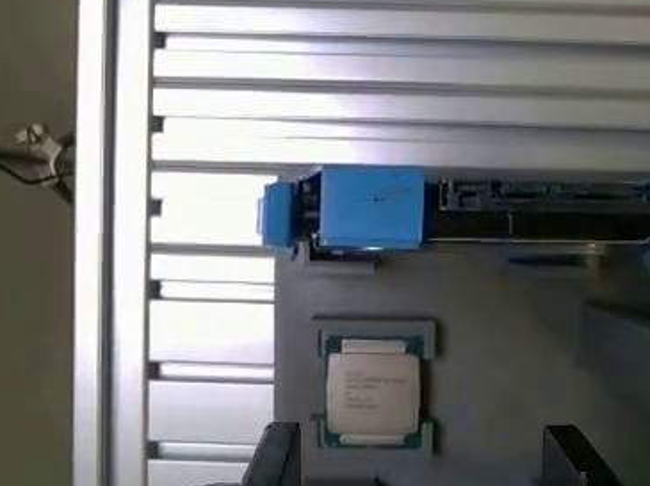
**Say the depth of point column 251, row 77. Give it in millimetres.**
332mm.

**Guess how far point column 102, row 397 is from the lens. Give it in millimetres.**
340mm.

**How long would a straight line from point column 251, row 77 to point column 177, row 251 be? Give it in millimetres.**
90mm.

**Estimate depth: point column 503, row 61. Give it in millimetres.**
323mm.

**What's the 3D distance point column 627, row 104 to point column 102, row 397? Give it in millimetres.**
284mm.

